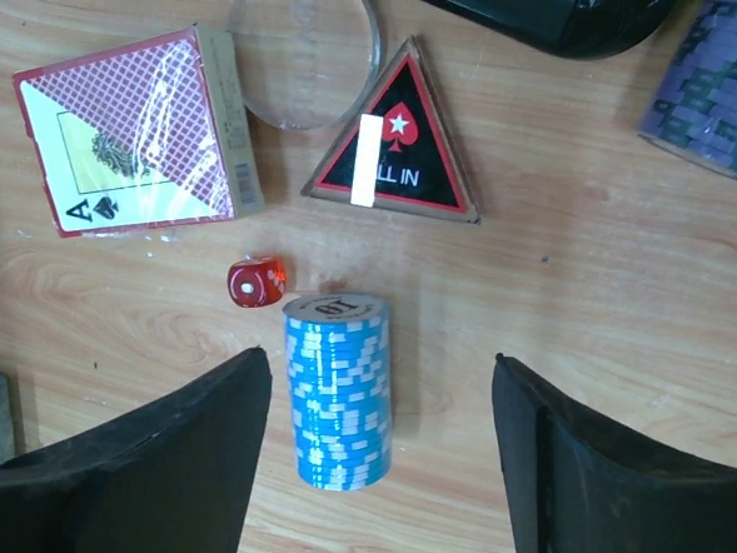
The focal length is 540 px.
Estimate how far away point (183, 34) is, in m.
0.177
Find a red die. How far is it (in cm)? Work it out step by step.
Position in the image: (255, 274)
Opposite edges: (228, 282), (285, 282)
Apparent size = 285 - 228 = 57 px
Real size: about 2.3 cm
Distance from the camera = focal length * real size / apparent size = 540 * 2.3 / 57 = 21.8 cm
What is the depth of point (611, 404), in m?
0.210
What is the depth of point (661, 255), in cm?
19.1
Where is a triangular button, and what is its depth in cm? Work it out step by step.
Position in the image: (407, 180)
Opposite edges: (389, 210), (416, 44)
Apparent size = sqrt((416 - 389)^2 + (210 - 44)^2) = 168 px
Real size: about 5.8 cm
Distance from the camera = focal length * real size / apparent size = 540 * 5.8 / 168 = 18.6 cm
